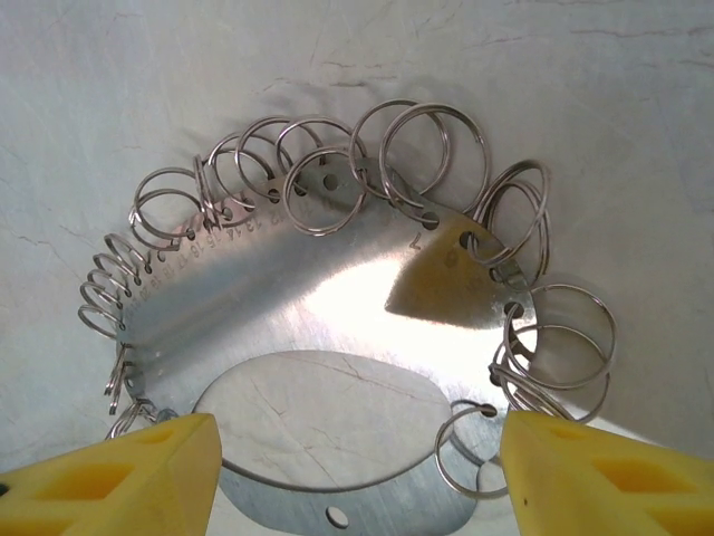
[request] Give me the depth of the surface at (418, 348). I need it in cm. Roughly is fine.
[reply] 12 cm
[request] What distance is the surface at (73, 77) from the camera at in cm? Roughly is fine.
[reply] 16 cm
[request] What's the z-distance of the surface at (75, 437) from the camera in cm? Roughly is fine.
[reply] 24 cm
